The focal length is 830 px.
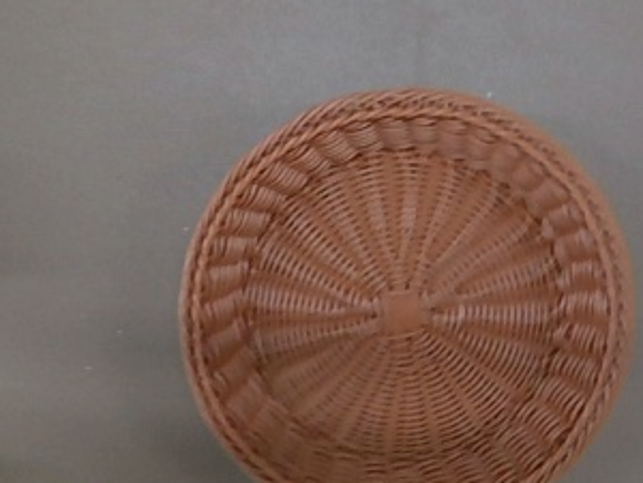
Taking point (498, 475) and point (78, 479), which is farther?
point (78, 479)

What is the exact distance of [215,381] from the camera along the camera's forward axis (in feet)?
1.808

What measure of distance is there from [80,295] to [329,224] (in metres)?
0.187

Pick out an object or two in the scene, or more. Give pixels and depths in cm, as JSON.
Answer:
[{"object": "basket", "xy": [401, 308], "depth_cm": 57.3}]

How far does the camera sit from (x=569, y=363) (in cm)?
55.5

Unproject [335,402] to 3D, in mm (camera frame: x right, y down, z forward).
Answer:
(10, 115, 583)

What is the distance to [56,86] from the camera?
58.9cm

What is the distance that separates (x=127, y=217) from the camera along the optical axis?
1.947 feet

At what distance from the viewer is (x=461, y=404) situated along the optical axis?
0.577 m

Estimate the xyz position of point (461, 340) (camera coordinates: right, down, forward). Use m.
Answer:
(0.098, 0.069, 0.573)

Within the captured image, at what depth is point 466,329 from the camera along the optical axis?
1.876ft

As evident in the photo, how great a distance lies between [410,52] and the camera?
57.0 cm

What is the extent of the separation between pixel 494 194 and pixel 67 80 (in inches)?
11.85

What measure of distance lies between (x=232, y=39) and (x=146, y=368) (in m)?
0.238

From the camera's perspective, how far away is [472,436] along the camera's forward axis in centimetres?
57.8

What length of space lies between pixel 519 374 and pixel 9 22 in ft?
1.393
